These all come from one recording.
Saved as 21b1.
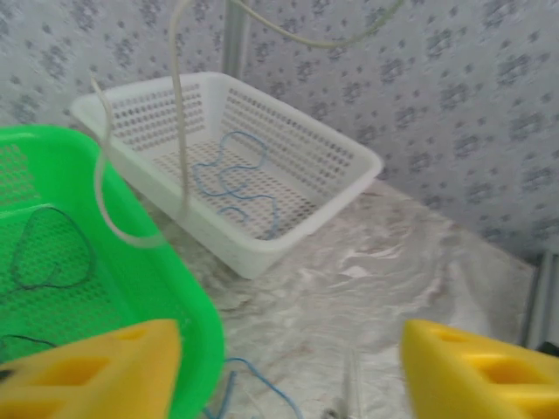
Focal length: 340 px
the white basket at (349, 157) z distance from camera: 487 mm
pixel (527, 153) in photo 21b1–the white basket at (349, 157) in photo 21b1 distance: 290 mm
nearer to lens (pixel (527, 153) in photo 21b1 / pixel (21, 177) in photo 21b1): pixel (21, 177) in photo 21b1
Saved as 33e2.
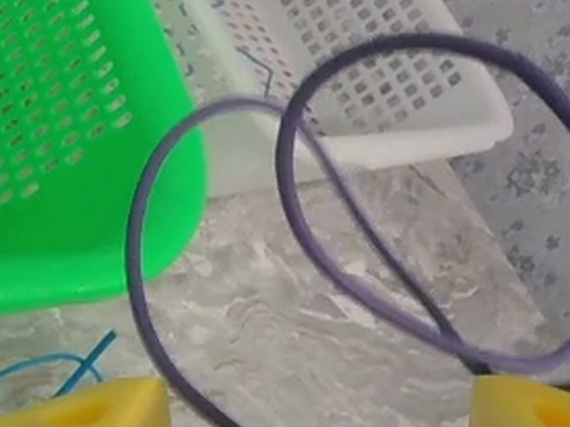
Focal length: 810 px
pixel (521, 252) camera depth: 716 mm
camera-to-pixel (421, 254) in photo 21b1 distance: 496 mm
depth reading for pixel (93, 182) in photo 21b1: 357 mm
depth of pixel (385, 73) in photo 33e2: 532 mm
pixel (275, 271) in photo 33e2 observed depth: 435 mm
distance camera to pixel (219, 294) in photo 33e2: 396 mm
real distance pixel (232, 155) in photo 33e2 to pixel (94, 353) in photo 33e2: 94 mm
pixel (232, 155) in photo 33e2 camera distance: 333 mm
